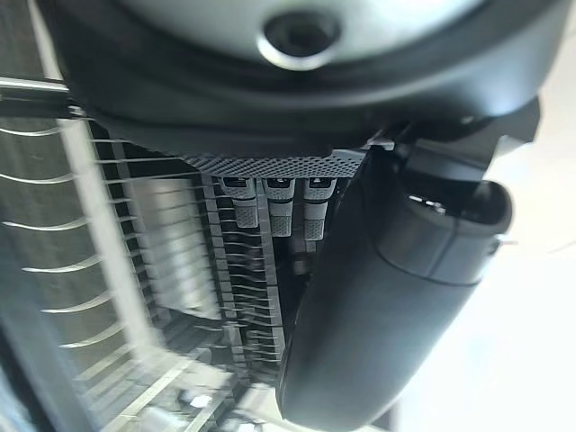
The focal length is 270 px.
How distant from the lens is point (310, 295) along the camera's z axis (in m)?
0.06

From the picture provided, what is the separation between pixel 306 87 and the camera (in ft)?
0.15

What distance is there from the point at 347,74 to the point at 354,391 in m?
0.07

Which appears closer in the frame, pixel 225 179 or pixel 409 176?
pixel 409 176

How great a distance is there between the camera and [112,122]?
0.171ft

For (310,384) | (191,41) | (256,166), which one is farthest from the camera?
(256,166)

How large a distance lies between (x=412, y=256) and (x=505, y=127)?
0.03 meters

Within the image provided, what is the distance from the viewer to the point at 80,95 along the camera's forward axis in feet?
0.16

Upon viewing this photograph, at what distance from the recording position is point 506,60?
4.2cm

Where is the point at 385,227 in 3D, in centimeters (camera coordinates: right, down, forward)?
(1.5, 0.0, 4.9)

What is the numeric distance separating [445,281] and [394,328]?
1.4 cm

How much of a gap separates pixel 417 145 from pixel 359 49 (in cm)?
1.9

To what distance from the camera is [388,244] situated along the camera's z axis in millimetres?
49

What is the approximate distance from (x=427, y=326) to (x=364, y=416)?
0.108 feet

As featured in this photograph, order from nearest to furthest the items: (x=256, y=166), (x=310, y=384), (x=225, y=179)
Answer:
(x=310, y=384)
(x=256, y=166)
(x=225, y=179)

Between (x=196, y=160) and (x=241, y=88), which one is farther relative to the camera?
(x=196, y=160)

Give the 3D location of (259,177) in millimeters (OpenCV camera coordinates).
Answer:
(-19, -23, 125)

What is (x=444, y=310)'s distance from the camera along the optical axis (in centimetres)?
5.3

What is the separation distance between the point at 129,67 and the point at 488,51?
0.06 metres

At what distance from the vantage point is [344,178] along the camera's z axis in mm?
147

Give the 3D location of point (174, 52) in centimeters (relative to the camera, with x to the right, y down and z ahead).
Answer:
(-2.0, -2.8, 4.3)

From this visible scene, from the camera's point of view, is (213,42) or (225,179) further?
(225,179)

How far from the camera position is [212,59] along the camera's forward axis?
0.04 m
